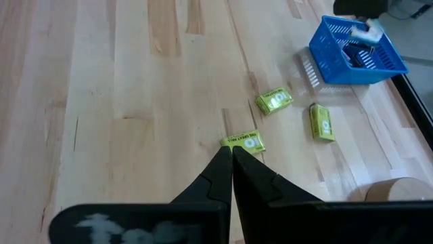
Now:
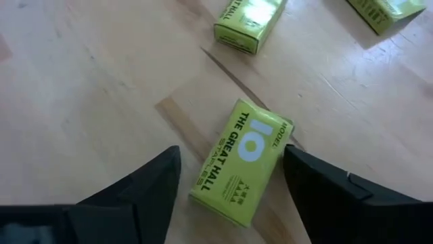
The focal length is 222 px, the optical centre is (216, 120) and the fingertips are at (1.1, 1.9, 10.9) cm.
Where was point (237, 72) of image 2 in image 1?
[255, 117]
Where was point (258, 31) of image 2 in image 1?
[271, 108]
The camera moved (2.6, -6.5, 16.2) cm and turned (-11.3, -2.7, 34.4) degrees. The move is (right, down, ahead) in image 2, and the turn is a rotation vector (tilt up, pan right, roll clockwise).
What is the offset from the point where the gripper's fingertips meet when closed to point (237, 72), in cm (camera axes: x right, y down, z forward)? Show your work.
Match in image 1: (255, 117)
Lens distortion: small
With the camera's turn undone = (255, 117) rotated by (11.3, 2.7, -34.4) degrees = (245, 49)
Disparity in y = 49 − 72 = -23 px
Pixels from centre = 49 − 120 = -71 px
Depth = (focal length × move down − pixels from centre × move ahead) ÷ disparity = (222 × (-6.5) − (-71) × 16.2) ÷ (-23) = (-1443 − (-1150.2)) ÷ (-23) = -292.8 ÷ (-23) = 12.7 cm
Right of the camera = (x − centre x) × depth ÷ focal length = (237 − 216) × 12.7 ÷ 222 = 1.2 cm
Down from the camera = (y − centre y) × depth ÷ focal length = (72 − 120) × 12.7 ÷ 222 = -2.7 cm
From the fingertips = (right, down, depth) − fingertips = (1.2, -2.7, 12.7) − (1.1, 1.9, 10.9) = (0.1, -4.6, 1.8) cm
Between the fingers? no
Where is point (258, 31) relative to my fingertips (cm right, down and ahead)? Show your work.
Match in image 1: (271, 108)
Lens distortion: small
With the camera's turn undone = (271, 108) rotated by (11.3, 2.7, -34.4) degrees = (254, 31)
Disparity in x = 254 − 258 = -4 px, too small to triangulate
Estimated depth ≈ 11.2 cm
Right of the camera = (x − centre x) × depth ÷ focal length = (258 − 216) × 11.2 ÷ 222 = 2.1 cm
Down from the camera = (y − centre y) × depth ÷ focal length = (31 − 120) × 11.2 ÷ 222 = -4.5 cm
From the fingertips = (right, down, depth) − fingertips = (2.1, -4.5, 11.2) − (1.1, 1.9, 10.9) = (1.0, -6.4, 0.3) cm
Between the fingers? no
